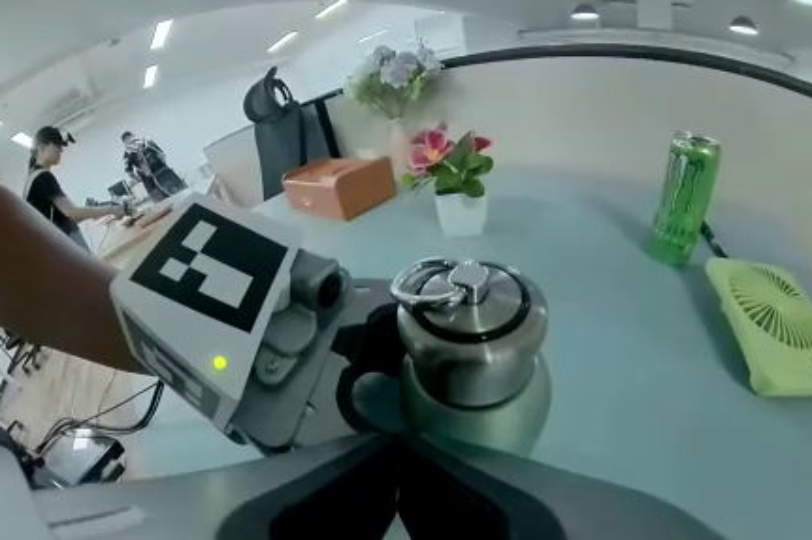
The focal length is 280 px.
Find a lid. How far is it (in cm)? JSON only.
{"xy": [468, 301], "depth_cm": 8.9}
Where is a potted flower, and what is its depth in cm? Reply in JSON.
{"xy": [456, 168], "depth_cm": 31.8}
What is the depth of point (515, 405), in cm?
10.1
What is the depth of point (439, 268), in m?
0.10
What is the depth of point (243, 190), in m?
1.79
